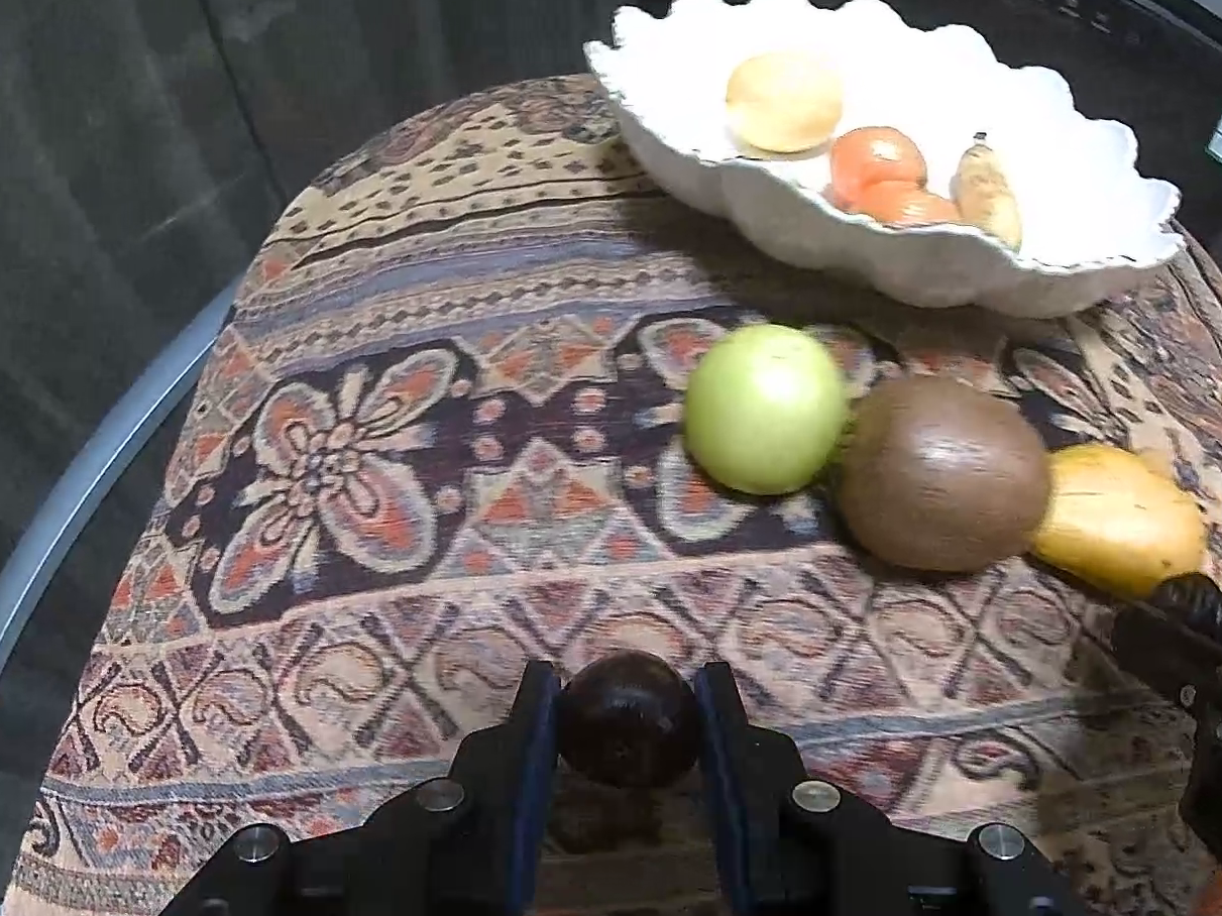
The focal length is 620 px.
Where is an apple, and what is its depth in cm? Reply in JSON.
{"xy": [765, 399], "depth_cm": 15.4}
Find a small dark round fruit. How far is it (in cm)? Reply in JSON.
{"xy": [631, 722], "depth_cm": 10.1}
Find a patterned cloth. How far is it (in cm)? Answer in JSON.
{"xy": [429, 477], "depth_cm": 18.5}
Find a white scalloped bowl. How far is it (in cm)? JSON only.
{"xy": [1096, 222], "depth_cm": 21.3}
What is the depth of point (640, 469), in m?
0.184
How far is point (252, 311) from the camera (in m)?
0.230
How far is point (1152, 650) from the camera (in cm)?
11.5
